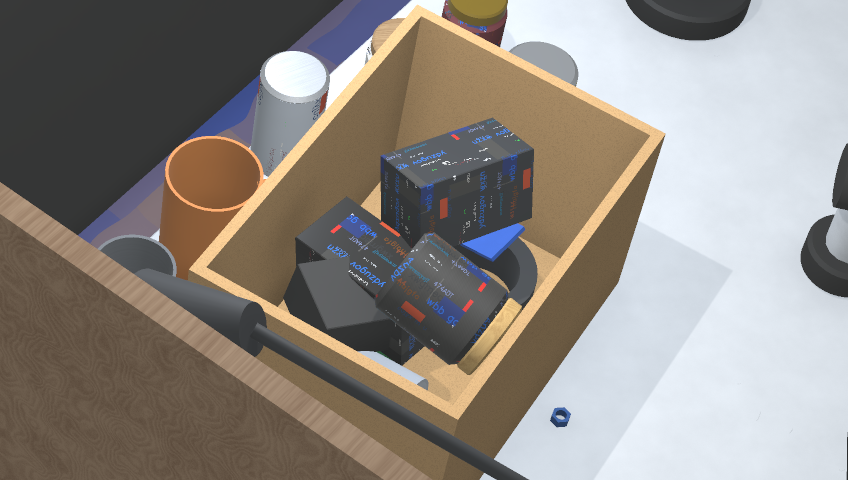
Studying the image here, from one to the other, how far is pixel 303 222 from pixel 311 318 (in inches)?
5.64

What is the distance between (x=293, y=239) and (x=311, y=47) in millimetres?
1135

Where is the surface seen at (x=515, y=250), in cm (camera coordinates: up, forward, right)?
(-1.0, 242.9, 8.6)

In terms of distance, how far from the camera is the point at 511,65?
7.702 feet

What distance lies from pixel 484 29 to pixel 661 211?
253 millimetres

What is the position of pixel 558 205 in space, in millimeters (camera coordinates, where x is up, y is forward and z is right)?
(33, 2442, 127)

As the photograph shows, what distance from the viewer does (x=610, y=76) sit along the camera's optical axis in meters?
2.655

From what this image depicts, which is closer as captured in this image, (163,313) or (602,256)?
(163,313)

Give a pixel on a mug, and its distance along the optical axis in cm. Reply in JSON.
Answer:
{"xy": [206, 185], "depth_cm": 243.6}

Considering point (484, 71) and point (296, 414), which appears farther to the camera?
point (484, 71)

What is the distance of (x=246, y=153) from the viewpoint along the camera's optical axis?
238.3cm

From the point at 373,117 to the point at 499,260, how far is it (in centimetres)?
18.8

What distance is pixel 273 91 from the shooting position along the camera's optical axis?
2.418m

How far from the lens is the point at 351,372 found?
2.126 meters

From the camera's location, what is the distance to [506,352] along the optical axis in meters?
2.141

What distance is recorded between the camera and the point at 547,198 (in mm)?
2443

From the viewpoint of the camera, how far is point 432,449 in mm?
2139

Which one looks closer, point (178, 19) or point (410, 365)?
point (410, 365)

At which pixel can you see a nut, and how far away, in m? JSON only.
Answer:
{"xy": [560, 421], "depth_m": 2.366}
